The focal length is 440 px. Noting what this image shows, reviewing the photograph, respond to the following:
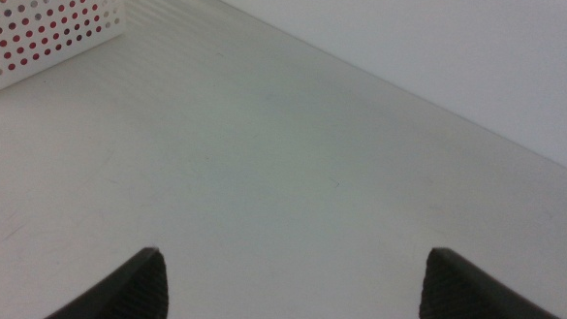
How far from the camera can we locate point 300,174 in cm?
50.1

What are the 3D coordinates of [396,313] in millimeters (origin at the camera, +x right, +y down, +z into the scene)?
(100, 136, 392)

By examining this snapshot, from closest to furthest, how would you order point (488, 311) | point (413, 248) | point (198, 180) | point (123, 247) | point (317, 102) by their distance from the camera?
1. point (488, 311)
2. point (123, 247)
3. point (413, 248)
4. point (198, 180)
5. point (317, 102)

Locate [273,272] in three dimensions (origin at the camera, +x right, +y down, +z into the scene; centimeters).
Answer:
(-0.9, 10.6, 40.9)

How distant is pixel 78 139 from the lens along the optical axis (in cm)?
50.7

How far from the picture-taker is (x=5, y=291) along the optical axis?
370 millimetres

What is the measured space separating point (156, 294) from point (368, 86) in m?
0.567

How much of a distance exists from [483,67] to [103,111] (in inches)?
18.36

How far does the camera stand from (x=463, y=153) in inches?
21.78

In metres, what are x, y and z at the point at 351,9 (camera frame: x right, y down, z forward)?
(0.091, -0.201, 0.591)

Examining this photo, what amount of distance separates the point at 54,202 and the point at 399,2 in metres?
0.455

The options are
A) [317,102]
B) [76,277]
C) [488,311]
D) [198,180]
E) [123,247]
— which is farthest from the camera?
[317,102]

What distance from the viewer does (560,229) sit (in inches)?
18.88

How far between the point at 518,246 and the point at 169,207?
361 millimetres

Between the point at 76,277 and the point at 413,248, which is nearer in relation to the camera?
the point at 76,277

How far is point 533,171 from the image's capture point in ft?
1.779

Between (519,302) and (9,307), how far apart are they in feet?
1.307

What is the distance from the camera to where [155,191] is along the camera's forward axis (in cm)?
46.2

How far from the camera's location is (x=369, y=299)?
1.310ft

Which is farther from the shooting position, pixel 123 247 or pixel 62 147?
pixel 62 147

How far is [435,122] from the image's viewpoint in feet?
1.942

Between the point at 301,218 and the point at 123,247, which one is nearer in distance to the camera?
the point at 123,247

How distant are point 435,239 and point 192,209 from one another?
0.825 feet
